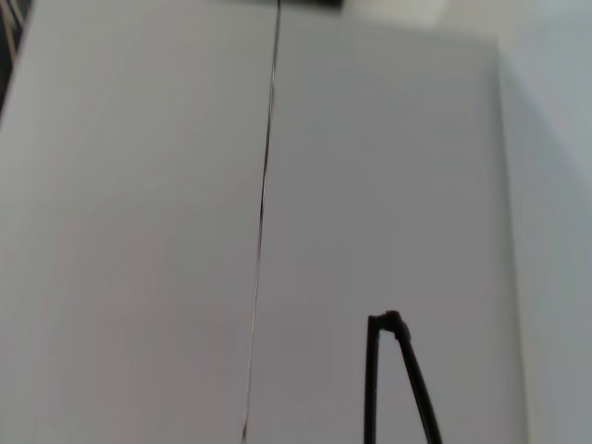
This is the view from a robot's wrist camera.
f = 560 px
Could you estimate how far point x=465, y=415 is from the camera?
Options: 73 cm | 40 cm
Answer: 73 cm
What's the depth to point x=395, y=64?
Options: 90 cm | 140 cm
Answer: 90 cm
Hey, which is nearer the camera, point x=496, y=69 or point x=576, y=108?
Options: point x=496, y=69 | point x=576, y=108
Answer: point x=576, y=108
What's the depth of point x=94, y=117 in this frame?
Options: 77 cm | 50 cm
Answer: 77 cm
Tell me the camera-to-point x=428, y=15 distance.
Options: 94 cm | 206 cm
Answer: 94 cm
